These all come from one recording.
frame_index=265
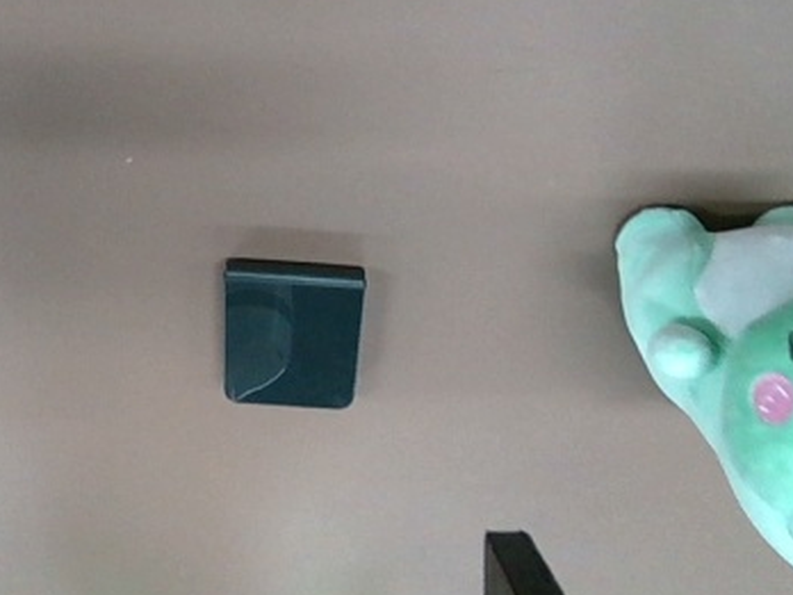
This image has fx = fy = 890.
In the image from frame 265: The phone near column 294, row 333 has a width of 7.1 centimeters.
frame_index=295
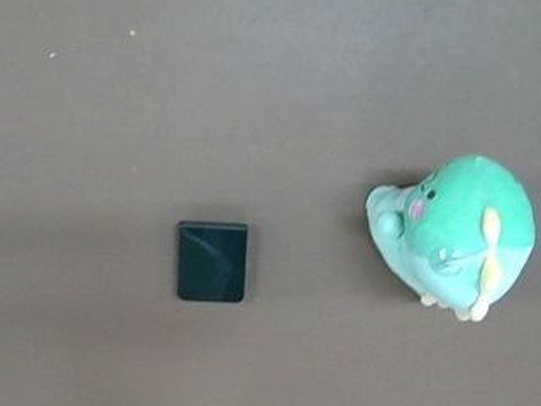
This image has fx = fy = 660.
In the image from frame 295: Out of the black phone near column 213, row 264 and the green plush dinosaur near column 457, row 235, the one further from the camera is the black phone.
